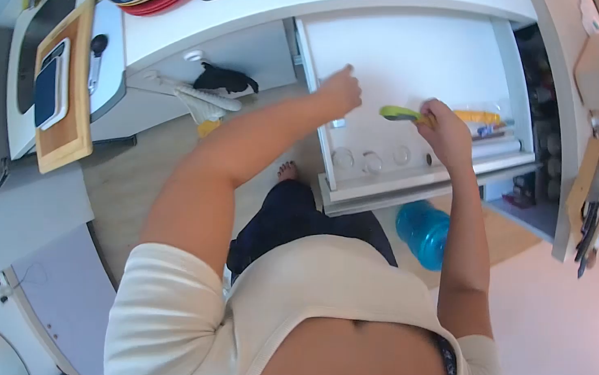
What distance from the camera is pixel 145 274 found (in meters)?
0.14

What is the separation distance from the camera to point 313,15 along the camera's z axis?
43.8 cm

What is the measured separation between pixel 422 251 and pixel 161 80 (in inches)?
43.67

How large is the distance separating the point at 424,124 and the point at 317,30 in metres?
0.29

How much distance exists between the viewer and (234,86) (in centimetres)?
67.8

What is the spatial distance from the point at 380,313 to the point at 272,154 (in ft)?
0.71

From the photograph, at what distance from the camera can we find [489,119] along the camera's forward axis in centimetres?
45.4

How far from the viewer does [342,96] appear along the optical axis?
389 mm

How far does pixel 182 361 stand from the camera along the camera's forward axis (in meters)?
0.11

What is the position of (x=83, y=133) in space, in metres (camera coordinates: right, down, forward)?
(-0.417, -0.108, 0.341)

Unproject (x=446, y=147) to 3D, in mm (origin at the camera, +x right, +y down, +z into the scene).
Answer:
(217, -59, 320)

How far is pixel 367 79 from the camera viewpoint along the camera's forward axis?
490mm

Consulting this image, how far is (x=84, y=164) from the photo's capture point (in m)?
1.10

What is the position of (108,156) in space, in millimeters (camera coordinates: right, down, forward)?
(-1136, -190, 1160)

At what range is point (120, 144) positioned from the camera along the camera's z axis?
1.17 metres
